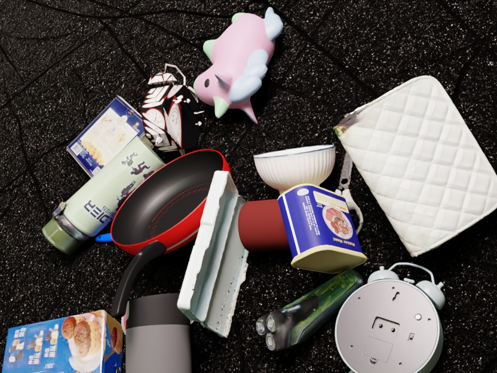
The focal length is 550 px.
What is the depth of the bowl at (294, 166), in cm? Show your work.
Edge pixels: (256, 170), (335, 157)
Actual span across the view ≈ 11.6 cm
Apparent span = √((335 - 256)² + (170 - 157)²) = 80 px
Depth = focal length · actual span / apparent span = 550 · 11.6 / 80 = 79.8 cm
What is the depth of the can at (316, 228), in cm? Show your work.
Edge pixels: (312, 184), (332, 273)
Actual span across the view ≈ 11.7 cm
Apparent span = √((332 - 312)² + (273 - 184)²) = 91 px
Depth = focal length · actual span / apparent span = 550 · 11.7 / 91 = 70.7 cm
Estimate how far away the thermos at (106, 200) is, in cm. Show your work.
Edge pixels: (51, 243), (154, 151)
Actual span across the view ≈ 23.8 cm
Apparent span = √((154 - 51)² + (243 - 151)²) = 138 px
Depth = focal length · actual span / apparent span = 550 · 23.8 / 138 = 94.9 cm
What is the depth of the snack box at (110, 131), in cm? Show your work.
Edge pixels: (136, 110), (80, 166)
Actual span across the view ≈ 14.9 cm
Apparent span = √((136 - 80)² + (166 - 110)²) = 79 px
Depth = focal length · actual span / apparent span = 550 · 14.9 / 79 = 103.7 cm
